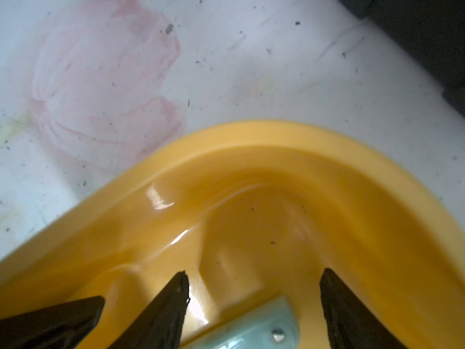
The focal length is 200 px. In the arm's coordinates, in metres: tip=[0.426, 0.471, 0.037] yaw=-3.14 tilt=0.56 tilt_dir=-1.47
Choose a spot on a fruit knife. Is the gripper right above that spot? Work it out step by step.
Fruit knife: at (248, 332)
Where the gripper would land: (254, 272)
Error right in the picture ≈ -0.002 m
Error up in the picture ≈ -0.026 m
Picture right, in the arm's axes = (cos(yaw), sin(yaw)) = (cos(-3.14), sin(-3.14)) = (-1.000, -0.002)
Picture up, in the arm's axes = (-sin(yaw), cos(yaw)) = (0.002, -1.000)
Move = error right × picture right + error up × picture up = -0.002 × (-1.000, -0.002) + (-0.026) × (0.002, -1.000) = (0.002, 0.026) m
New position = tip + move = (0.426, 0.471) + (0.002, 0.026) = (0.428, 0.497) m
Distance to move = √(0.002² + 0.026²) = 0.026 m
Lined up (within 0.02 m)? 0.026 ≥ 0.02, so no
